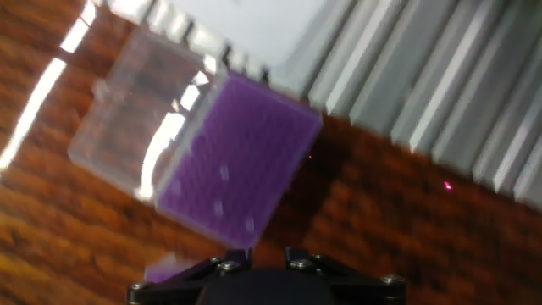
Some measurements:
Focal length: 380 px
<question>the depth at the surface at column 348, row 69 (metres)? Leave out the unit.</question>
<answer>0.337</answer>
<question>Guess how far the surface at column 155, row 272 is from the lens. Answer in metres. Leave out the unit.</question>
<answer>0.311</answer>
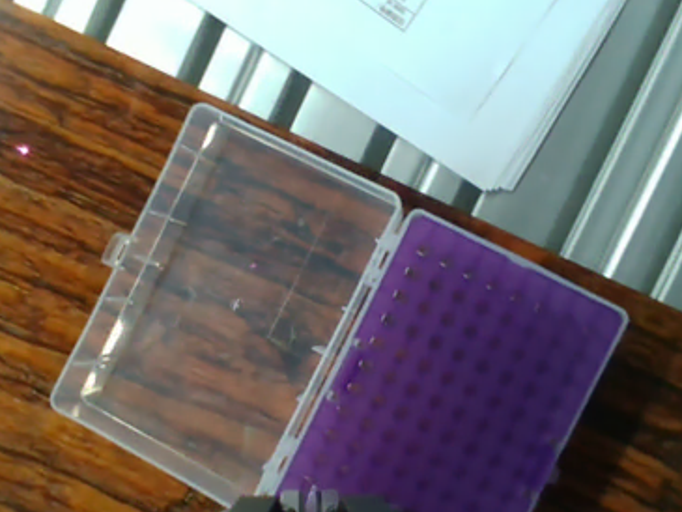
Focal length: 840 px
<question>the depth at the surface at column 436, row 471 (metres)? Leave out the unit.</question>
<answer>0.289</answer>
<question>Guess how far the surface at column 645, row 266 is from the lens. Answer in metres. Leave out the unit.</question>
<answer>0.338</answer>
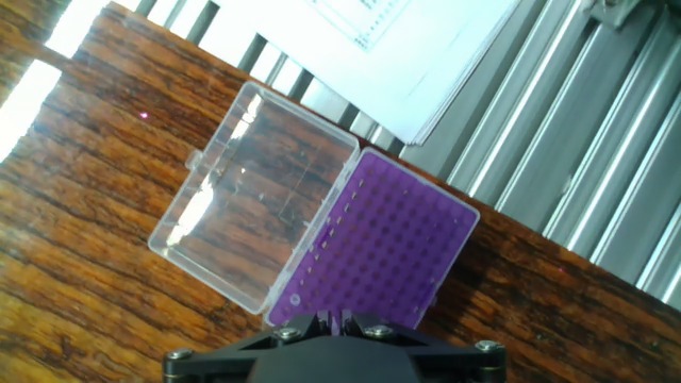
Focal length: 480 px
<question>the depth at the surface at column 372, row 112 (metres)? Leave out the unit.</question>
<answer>0.336</answer>
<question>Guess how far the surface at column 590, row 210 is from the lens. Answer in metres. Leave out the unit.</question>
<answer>0.346</answer>
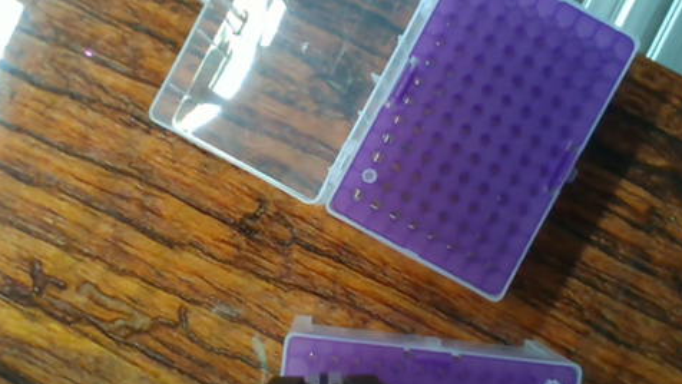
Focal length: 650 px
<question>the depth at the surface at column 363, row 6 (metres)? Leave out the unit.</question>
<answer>0.307</answer>
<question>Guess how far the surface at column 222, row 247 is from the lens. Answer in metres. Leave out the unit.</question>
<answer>0.306</answer>
